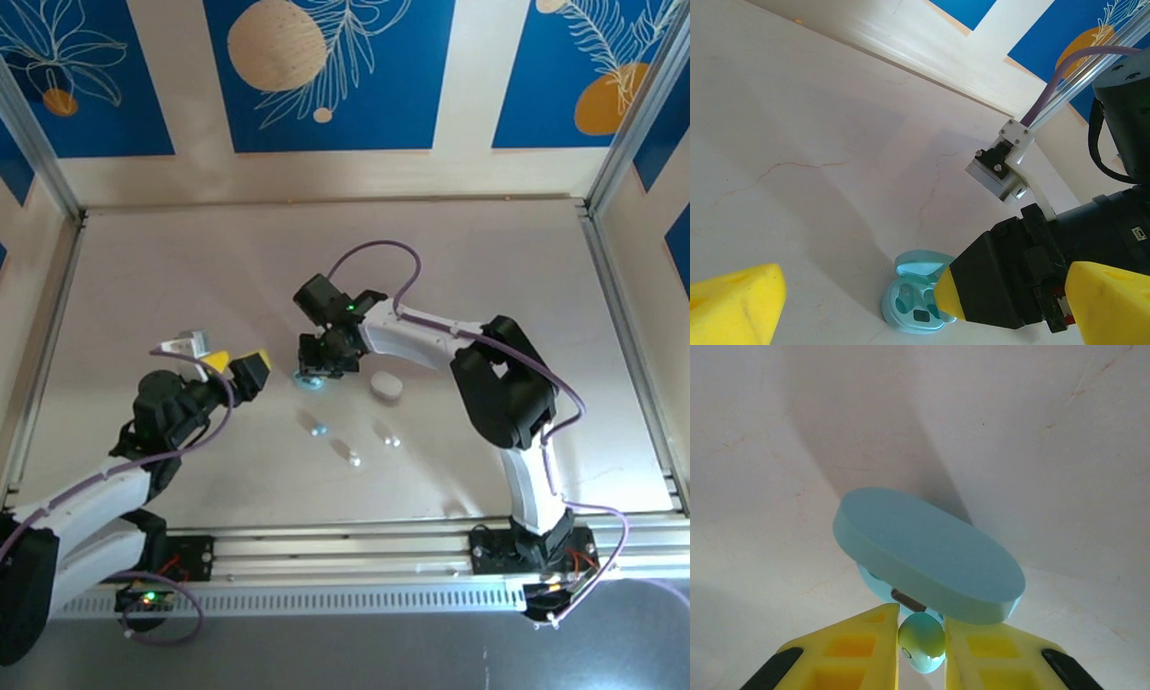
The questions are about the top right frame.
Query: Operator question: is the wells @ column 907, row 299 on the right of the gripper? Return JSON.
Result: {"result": false}
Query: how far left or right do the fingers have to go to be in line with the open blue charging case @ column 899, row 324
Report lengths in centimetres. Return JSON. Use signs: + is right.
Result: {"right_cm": -1.8}
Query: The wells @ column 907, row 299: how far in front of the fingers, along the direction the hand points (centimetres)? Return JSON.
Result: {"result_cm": 9.0}
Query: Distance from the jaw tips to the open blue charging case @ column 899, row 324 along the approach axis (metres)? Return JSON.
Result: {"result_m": 0.070}
